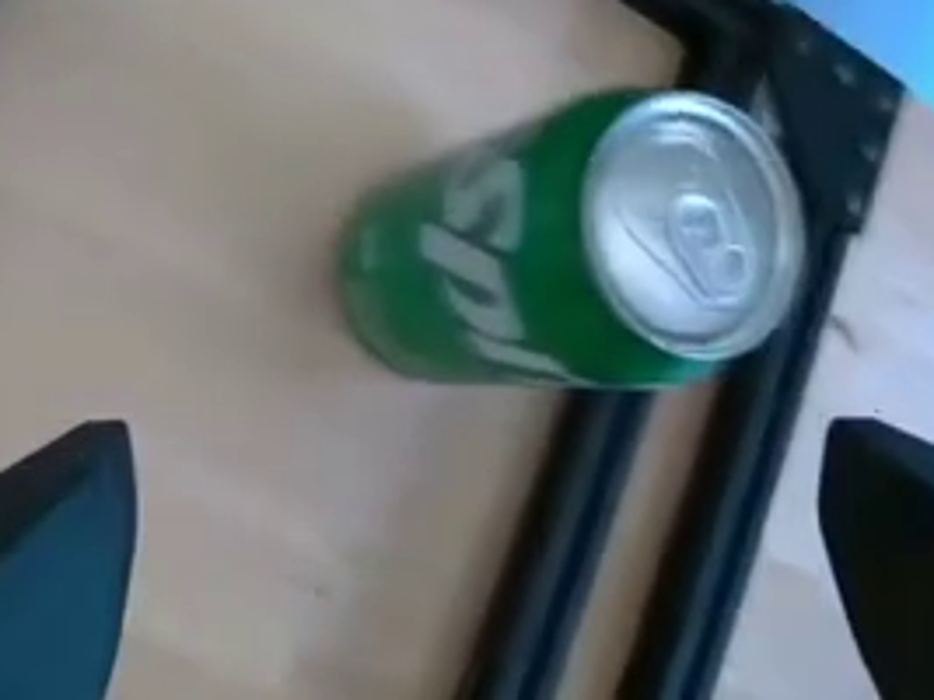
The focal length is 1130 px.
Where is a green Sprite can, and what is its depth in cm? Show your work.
Location: (585, 253)
Edges: (571, 103), (571, 383)
Apparent span = 383 - 103 = 280 px
Real span: about 6.1 cm
Depth = focal length * real span / apparent span = 1130 * 6.1 / 280 = 24.6 cm
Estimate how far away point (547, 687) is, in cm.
33.7
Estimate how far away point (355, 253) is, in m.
0.323
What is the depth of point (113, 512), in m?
0.093
